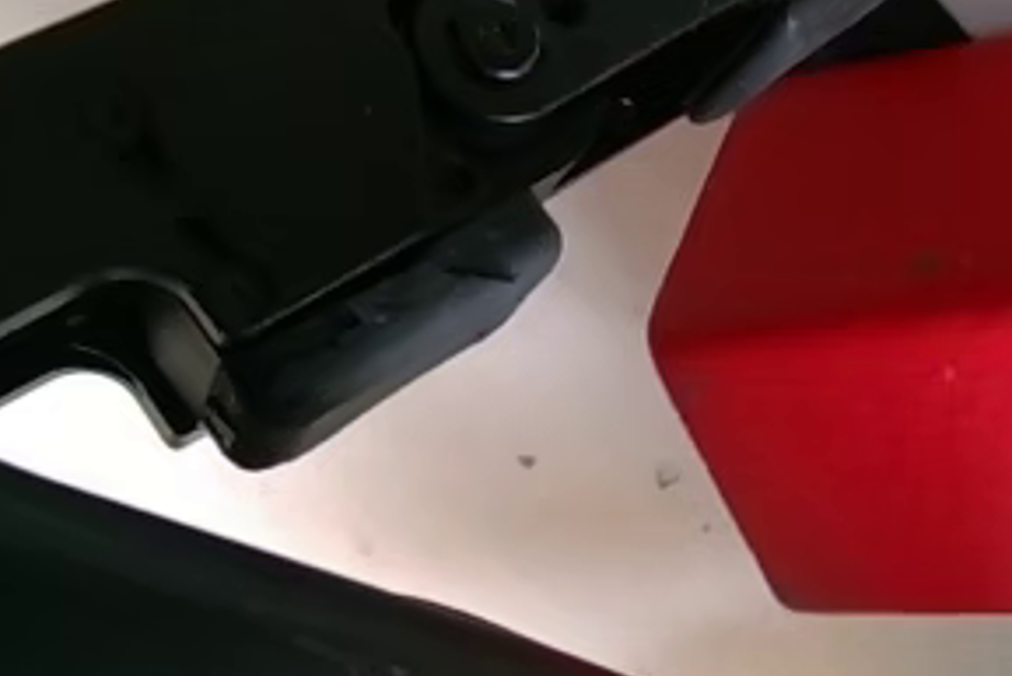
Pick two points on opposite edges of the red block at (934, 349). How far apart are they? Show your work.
Real size ≈ 6.0 cm
Edges: (934, 50), (934, 611)
Size in the image = 611 - 50 = 561 px
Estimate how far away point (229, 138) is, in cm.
8.2
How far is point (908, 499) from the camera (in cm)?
13.4
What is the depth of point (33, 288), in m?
0.076
